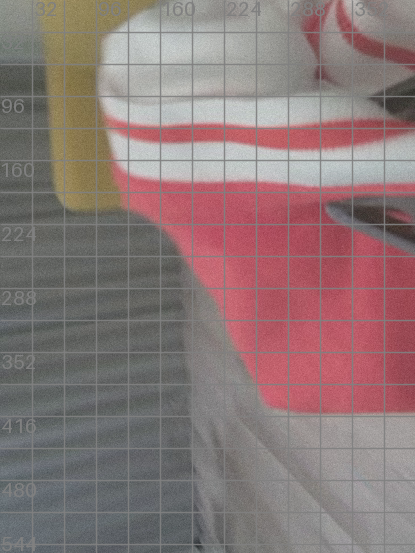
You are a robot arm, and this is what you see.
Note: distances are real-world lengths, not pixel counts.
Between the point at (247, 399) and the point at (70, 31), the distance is 1.58 metres.
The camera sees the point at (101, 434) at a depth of 3.64 metres.
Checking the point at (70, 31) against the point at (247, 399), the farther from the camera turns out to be the point at (247, 399).
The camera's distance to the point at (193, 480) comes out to 3.77 metres.
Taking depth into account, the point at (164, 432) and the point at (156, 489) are 0.33 metres apart.
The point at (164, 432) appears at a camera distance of 3.72 metres.
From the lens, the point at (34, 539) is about 3.60 metres away.
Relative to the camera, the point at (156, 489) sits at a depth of 3.73 metres.
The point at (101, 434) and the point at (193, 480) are 0.64 metres apart.
